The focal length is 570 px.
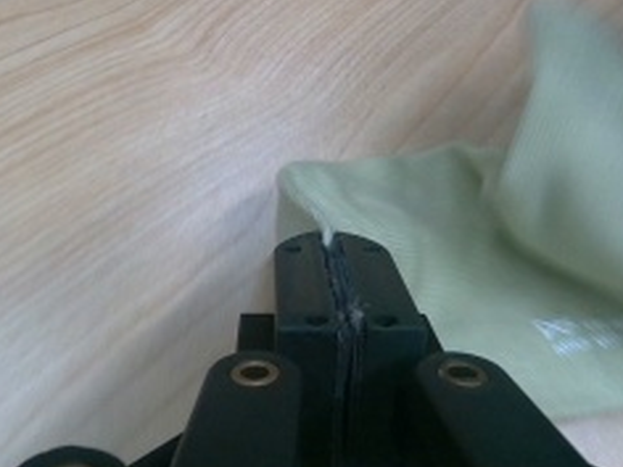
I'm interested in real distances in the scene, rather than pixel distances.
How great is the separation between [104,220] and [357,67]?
0.280ft

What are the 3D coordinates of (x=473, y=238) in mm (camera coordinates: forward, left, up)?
(139, -38, -1)

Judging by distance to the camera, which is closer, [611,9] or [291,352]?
[291,352]

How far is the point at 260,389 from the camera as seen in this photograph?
67 mm

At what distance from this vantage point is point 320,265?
0.096 metres

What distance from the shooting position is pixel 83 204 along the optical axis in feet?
0.444

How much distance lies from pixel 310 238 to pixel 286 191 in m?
0.035

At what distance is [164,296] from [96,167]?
1.53 inches

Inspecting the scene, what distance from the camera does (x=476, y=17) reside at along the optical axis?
0.619 feet

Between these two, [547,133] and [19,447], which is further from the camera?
[547,133]

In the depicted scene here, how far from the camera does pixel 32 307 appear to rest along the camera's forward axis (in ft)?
0.400

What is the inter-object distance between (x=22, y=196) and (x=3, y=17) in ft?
0.193

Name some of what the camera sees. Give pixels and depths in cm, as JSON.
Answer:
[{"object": "sock", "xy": [505, 291], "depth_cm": 13.2}]

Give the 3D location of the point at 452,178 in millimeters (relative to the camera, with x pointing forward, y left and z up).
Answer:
(148, -35, 14)

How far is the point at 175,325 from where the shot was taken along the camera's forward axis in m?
0.126

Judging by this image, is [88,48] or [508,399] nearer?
[508,399]

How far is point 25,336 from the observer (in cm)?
11.9

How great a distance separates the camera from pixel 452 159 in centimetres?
15.4
